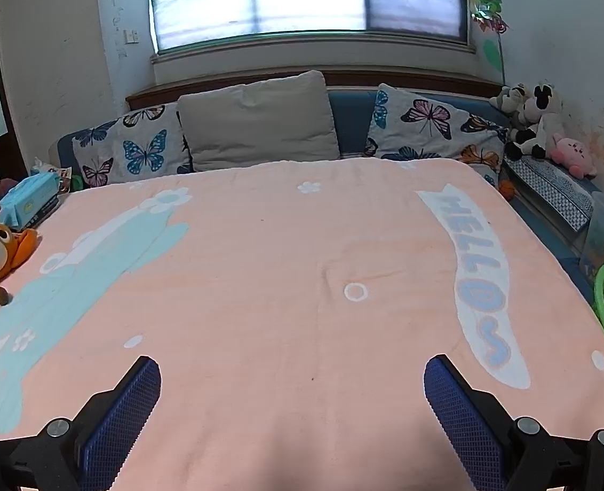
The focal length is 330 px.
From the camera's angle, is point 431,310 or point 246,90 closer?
point 431,310

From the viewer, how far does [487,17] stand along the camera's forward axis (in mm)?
1061

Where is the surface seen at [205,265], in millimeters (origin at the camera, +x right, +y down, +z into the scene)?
(-117, 23, 386)

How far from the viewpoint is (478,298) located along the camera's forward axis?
1.036 ft

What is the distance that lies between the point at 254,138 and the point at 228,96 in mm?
209

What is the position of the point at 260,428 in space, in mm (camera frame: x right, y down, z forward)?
(-30, 134, 214)

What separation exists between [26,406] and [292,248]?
14.10 inches

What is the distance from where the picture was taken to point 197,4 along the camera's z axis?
158.8cm

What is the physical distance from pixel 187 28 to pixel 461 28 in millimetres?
1773

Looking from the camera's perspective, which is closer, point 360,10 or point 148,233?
point 148,233

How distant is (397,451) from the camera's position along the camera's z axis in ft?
0.629

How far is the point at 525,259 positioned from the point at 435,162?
33.7 centimetres

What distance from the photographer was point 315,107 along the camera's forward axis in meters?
1.167

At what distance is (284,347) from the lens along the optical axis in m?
0.280

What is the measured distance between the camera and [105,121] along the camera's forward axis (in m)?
1.366

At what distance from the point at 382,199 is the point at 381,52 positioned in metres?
1.669

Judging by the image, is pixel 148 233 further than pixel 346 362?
Yes

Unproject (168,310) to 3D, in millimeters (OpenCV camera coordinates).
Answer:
(-141, 68, 323)

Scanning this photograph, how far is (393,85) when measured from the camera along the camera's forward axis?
1.450 metres

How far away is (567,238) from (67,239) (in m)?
1.401

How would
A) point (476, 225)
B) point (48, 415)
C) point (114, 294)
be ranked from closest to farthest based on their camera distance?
point (48, 415)
point (114, 294)
point (476, 225)

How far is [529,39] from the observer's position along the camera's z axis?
3.508ft

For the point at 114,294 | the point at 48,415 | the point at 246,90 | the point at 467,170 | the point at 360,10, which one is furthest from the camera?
the point at 360,10
